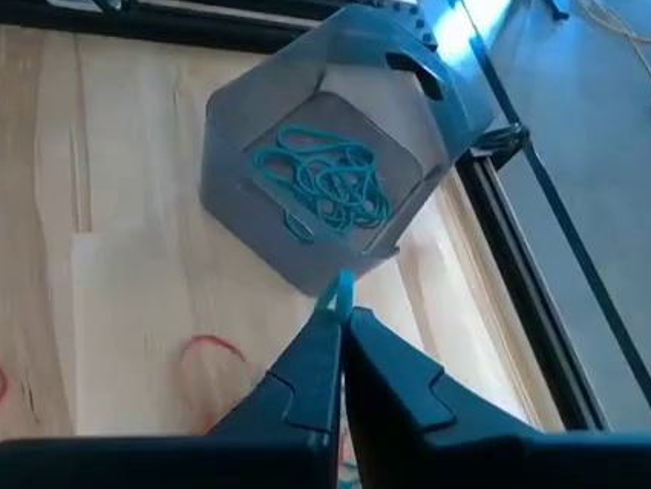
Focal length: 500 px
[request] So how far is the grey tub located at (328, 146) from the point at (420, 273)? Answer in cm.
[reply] It comes to 12.1 centimetres.
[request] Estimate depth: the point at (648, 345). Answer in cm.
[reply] Looks like 176.1 centimetres.
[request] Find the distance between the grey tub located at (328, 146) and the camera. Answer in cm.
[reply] I'd say 39.0 centimetres.
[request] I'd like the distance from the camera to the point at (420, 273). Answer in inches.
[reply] Maybe 14.9 inches.
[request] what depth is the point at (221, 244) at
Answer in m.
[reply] Around 0.326 metres.
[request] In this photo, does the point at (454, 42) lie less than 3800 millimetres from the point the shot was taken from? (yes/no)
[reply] yes
